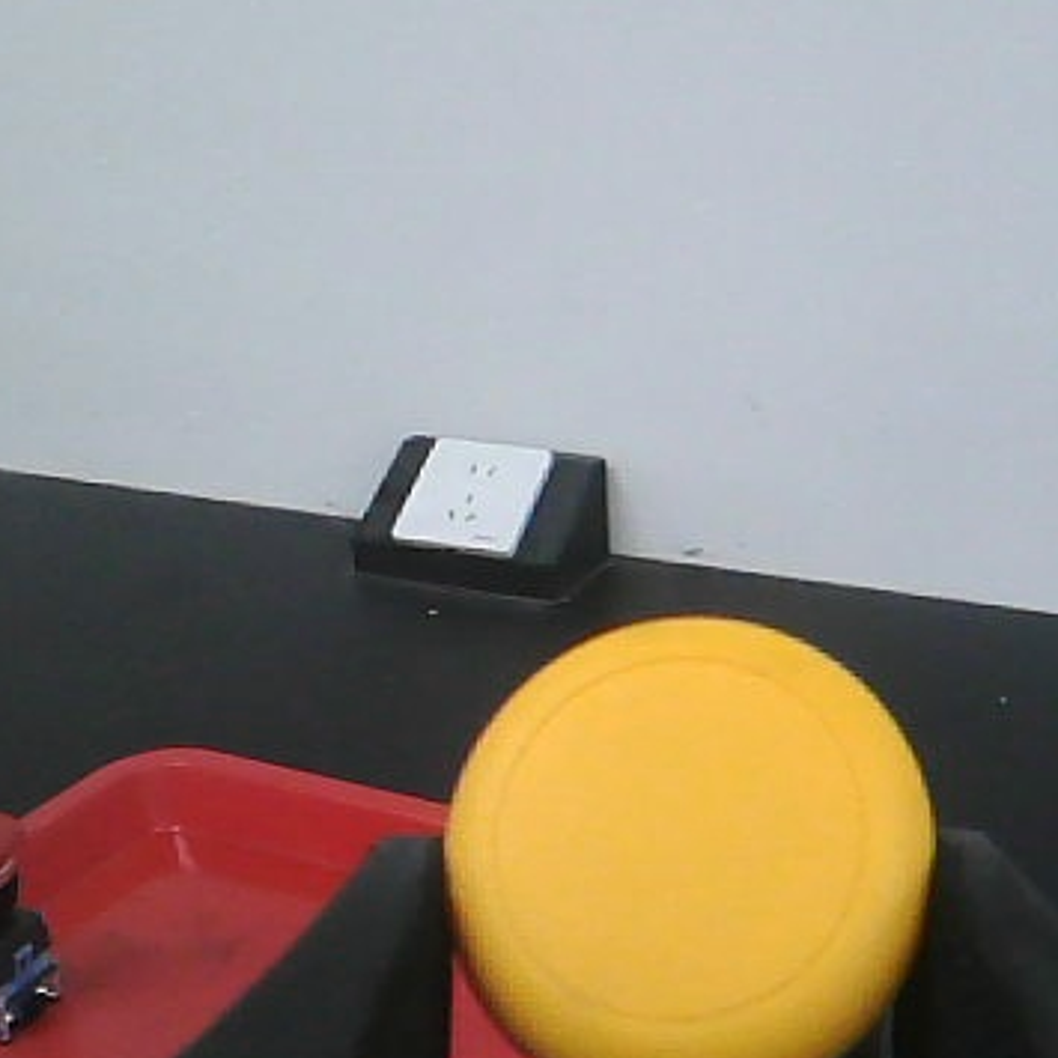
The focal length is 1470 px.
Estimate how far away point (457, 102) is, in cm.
91.1
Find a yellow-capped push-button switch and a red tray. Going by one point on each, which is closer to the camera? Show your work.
Yellow-capped push-button switch: at (689, 832), depth ≈ 10.9 cm
Red tray: at (180, 865), depth ≈ 64.6 cm
Depths: 10.9 < 64.6
Closer: yellow-capped push-button switch
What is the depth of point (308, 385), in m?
1.03
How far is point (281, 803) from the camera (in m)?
0.65
